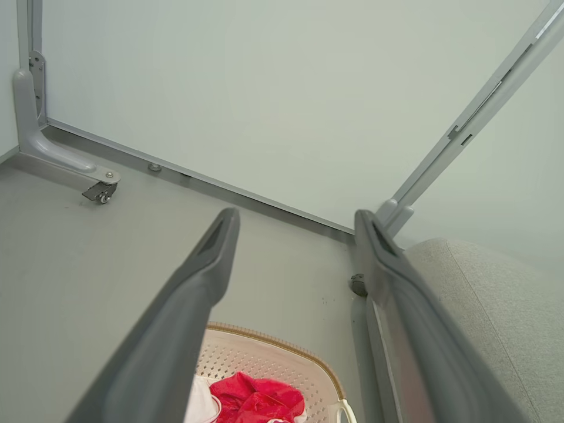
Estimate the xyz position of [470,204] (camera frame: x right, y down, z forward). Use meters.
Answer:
(0.579, -0.021, 0.865)

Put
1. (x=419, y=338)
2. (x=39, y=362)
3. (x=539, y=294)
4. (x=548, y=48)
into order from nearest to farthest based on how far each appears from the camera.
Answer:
(x=419, y=338)
(x=39, y=362)
(x=539, y=294)
(x=548, y=48)

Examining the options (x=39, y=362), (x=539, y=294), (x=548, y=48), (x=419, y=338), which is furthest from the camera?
(x=548, y=48)

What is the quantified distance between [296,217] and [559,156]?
780 millimetres

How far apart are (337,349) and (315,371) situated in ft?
0.74

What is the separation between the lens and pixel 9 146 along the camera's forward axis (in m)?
0.58

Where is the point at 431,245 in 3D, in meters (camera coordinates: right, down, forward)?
(0.322, 0.074, 0.612)

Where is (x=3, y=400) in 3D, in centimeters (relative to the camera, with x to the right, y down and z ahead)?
(-39.6, 27.1, 39.7)

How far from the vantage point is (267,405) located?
1.606 ft

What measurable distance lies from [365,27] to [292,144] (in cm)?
30.8

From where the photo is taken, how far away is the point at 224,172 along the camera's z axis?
0.81 metres

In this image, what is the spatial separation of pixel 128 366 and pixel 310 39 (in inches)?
26.56

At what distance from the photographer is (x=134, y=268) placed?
62.2 centimetres

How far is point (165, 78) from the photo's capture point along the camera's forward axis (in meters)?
0.65

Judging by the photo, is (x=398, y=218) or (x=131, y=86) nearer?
(x=131, y=86)

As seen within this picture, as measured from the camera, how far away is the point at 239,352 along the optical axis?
18.99 inches

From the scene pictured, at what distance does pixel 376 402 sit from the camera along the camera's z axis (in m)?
0.63

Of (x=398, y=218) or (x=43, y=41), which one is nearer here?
(x=43, y=41)

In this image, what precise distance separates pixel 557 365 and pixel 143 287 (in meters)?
0.72

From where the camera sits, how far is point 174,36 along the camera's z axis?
1.948 ft

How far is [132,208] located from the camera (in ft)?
2.40

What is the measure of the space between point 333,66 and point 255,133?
9.65 inches
